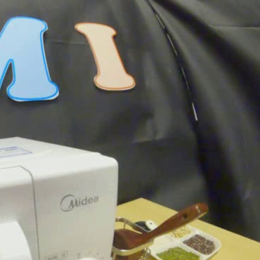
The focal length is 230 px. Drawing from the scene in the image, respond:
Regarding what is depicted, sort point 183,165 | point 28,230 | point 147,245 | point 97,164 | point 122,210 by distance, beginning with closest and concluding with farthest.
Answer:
point 28,230 < point 97,164 < point 147,245 < point 122,210 < point 183,165

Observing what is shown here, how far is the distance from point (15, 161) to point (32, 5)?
68.4cm

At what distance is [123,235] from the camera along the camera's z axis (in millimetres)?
320

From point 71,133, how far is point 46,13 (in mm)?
457

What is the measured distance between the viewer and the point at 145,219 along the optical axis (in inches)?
22.63

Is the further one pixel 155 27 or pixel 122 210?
pixel 155 27

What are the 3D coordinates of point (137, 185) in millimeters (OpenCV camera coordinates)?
(32, 205, 742)

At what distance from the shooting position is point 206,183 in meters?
1.010

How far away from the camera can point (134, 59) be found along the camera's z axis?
2.777 feet

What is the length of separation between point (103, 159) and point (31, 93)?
17.56 inches

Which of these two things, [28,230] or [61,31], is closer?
[28,230]

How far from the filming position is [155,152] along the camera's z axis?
0.818 meters

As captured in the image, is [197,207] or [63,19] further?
[63,19]

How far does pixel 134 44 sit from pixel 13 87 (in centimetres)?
56.5

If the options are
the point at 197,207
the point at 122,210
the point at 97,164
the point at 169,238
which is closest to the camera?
the point at 97,164

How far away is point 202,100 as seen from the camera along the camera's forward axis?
0.962 metres

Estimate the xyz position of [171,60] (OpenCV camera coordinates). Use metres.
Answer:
(0.230, -0.364, 1.019)

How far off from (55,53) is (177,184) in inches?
27.30

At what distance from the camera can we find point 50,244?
14.2 centimetres

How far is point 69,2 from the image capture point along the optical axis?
70.1 centimetres

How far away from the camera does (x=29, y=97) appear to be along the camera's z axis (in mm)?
534

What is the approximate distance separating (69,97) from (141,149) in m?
0.313

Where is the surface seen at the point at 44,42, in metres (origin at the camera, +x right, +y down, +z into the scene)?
(-0.219, -0.302, 0.592)
